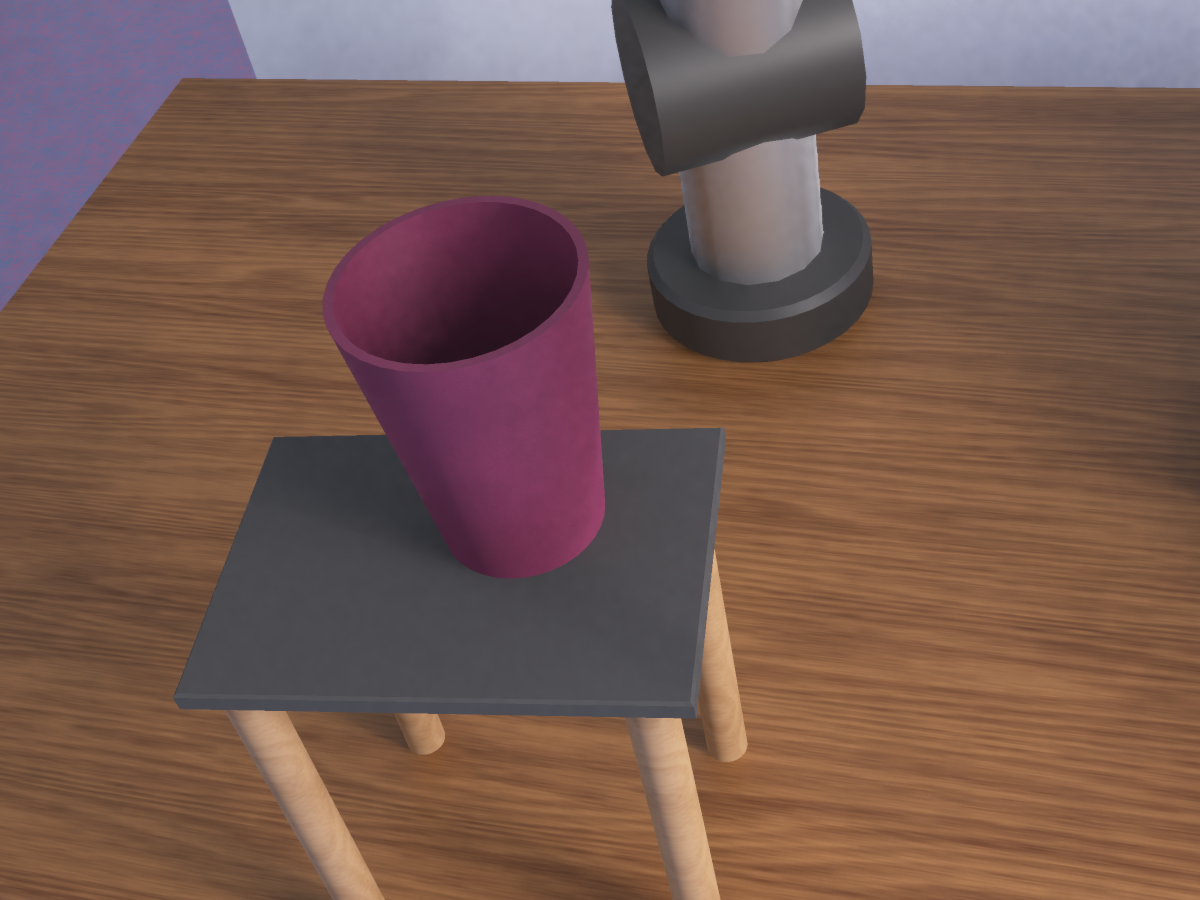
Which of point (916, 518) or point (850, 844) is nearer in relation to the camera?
point (850, 844)

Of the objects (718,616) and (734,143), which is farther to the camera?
(734,143)

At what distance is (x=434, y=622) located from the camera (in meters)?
0.485

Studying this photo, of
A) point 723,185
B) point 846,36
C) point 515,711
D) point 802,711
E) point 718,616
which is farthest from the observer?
point 723,185

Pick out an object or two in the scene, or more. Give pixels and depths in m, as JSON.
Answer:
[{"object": "cup", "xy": [498, 409], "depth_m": 0.429}]

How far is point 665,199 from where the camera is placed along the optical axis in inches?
35.91

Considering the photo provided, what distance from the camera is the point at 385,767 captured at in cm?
66.3

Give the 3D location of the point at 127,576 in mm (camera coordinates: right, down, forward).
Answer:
(-233, 62, 768)

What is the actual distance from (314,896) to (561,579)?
0.220 meters

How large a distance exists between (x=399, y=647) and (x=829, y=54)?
36.3 cm

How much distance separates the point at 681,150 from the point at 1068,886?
356 mm

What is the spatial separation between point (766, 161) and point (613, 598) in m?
0.325

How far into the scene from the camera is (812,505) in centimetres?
72.7

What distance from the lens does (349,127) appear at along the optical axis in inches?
40.29

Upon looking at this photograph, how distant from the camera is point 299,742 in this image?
1.693 feet

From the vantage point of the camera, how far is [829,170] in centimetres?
90.6

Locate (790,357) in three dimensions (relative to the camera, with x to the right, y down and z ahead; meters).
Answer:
(0.097, -0.047, 0.795)

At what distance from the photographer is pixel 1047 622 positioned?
0.660 metres
